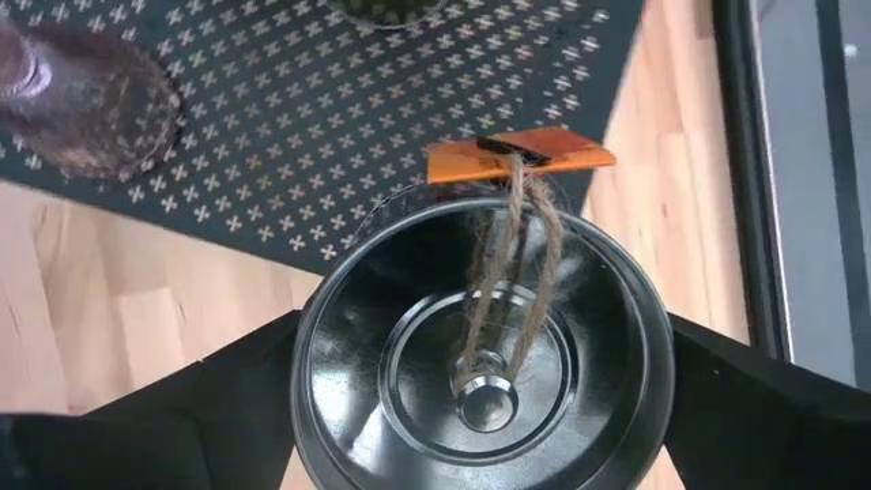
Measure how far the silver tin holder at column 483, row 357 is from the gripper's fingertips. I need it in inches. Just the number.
0.9
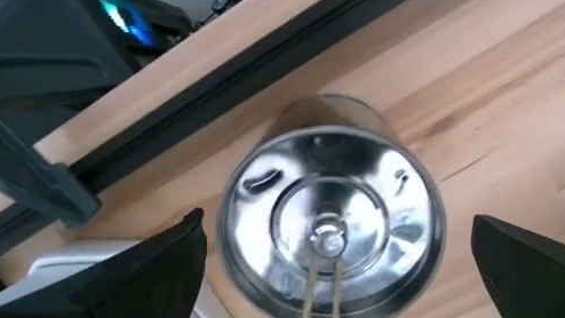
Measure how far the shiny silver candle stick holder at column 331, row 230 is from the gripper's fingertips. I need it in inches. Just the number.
0.3
